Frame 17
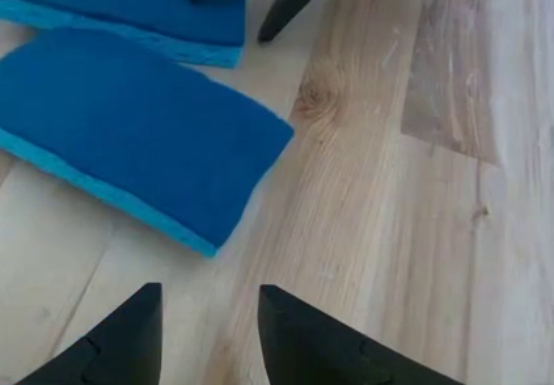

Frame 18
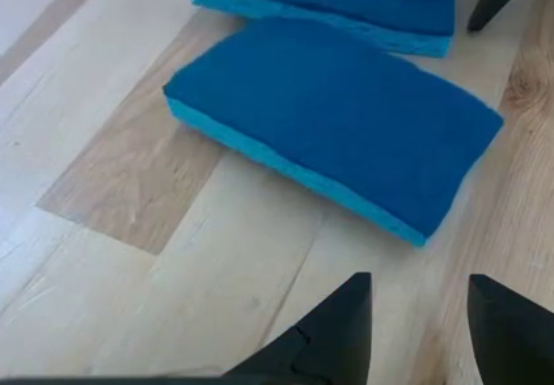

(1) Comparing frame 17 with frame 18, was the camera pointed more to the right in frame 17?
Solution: Yes.
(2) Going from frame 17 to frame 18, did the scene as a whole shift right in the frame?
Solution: Yes.
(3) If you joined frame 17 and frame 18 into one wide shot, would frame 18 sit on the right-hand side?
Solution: No.
